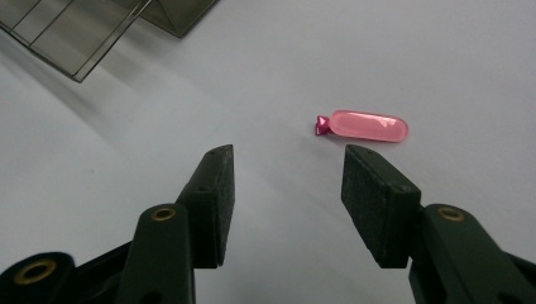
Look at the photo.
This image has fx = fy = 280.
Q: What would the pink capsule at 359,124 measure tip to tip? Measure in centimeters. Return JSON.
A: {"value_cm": 5.0}
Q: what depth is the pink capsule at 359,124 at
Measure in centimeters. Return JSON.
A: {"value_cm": 15.7}
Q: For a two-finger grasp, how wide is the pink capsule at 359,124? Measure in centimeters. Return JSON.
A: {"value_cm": 1.4}
